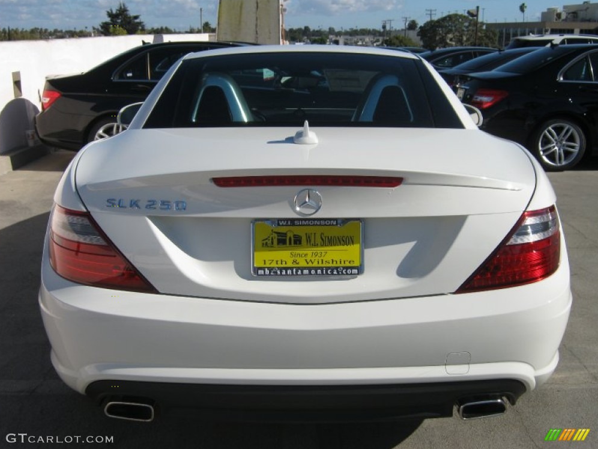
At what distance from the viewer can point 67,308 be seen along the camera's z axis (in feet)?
7.55

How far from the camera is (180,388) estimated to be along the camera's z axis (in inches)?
89.0

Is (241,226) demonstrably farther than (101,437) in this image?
No

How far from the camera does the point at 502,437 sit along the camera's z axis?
9.59ft

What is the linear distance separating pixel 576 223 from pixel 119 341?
5.02 metres

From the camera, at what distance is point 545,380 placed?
245cm

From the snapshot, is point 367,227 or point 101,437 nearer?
point 367,227

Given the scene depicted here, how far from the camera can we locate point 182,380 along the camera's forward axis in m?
2.25

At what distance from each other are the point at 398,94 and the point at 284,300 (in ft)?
4.75

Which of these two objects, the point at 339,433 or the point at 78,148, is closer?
the point at 339,433

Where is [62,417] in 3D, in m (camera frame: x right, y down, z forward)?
(-1.07, 0.88, 3.06)

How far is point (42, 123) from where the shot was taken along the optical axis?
8433 mm

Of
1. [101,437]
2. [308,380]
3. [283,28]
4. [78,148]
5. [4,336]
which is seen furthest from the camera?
[283,28]

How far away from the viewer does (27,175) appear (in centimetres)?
813

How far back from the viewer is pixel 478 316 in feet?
7.30

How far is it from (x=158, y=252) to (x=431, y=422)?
158 cm

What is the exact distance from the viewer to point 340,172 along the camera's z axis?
220 centimetres

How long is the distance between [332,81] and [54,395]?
234 cm

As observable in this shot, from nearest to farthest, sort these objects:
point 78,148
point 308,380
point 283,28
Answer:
point 308,380
point 78,148
point 283,28

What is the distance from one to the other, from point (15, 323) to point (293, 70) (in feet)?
7.25

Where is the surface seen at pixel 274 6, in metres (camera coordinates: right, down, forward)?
(-0.76, -6.82, 21.17)

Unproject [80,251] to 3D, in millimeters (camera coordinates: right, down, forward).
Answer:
(-752, 93, 2324)

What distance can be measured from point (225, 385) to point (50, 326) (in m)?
0.68
